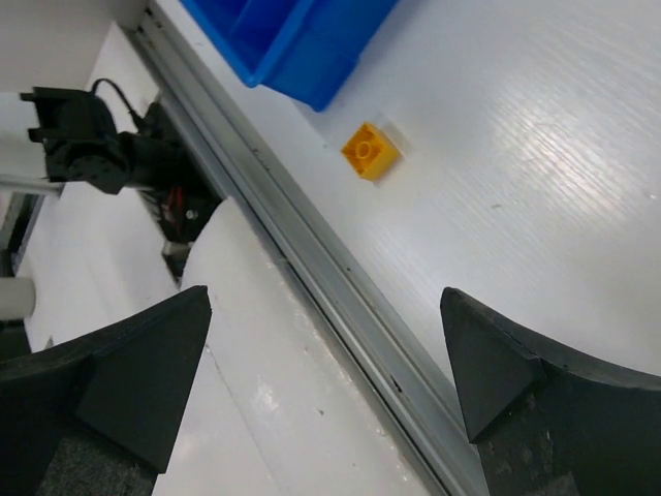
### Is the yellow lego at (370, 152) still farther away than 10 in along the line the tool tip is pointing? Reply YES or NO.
NO

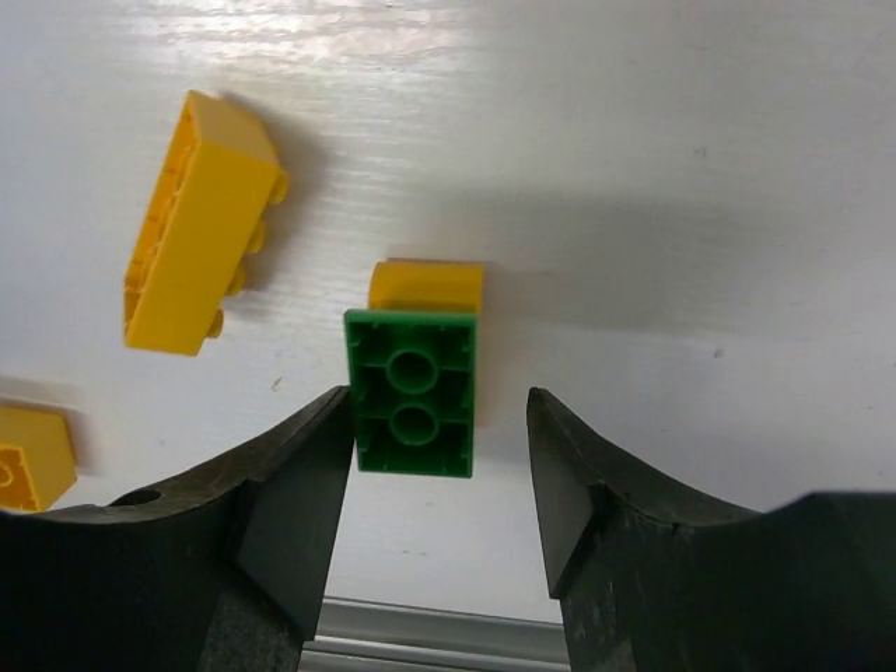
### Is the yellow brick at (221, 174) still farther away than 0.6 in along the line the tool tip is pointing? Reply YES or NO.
YES

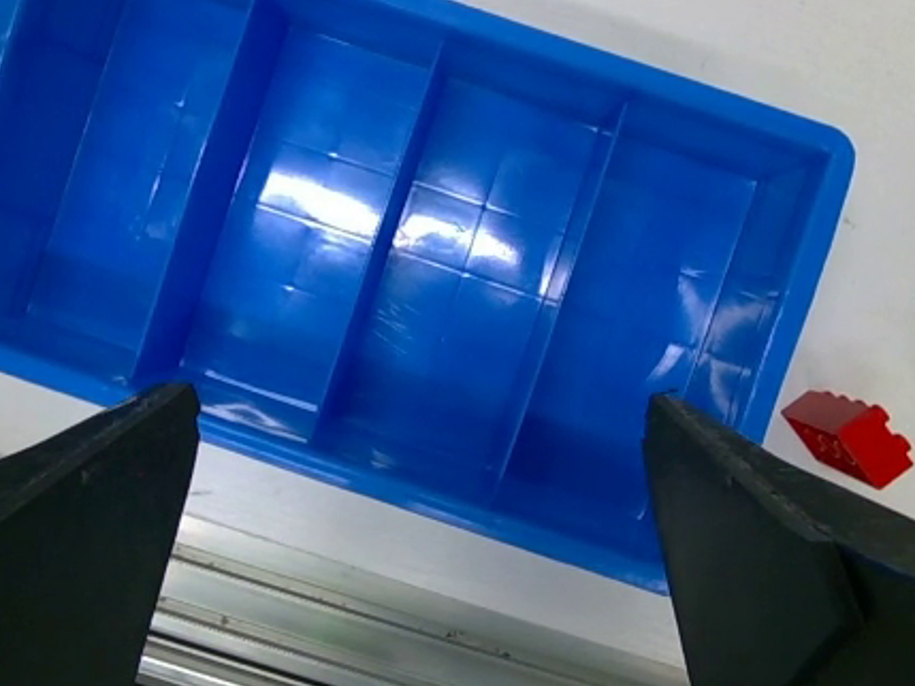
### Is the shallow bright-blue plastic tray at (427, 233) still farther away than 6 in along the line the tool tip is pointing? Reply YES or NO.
YES

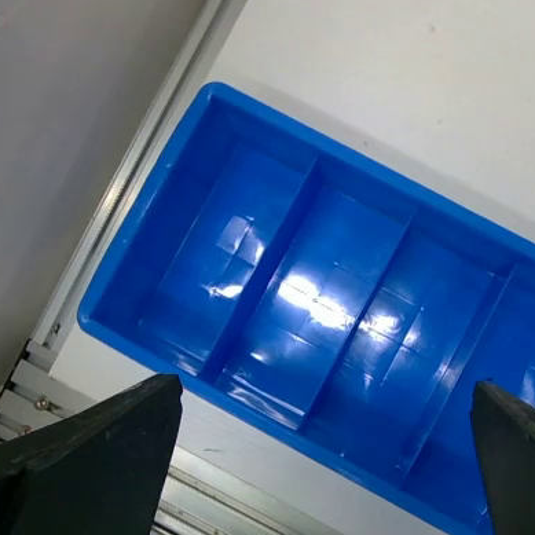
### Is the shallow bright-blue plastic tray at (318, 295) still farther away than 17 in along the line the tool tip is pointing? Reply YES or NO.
NO

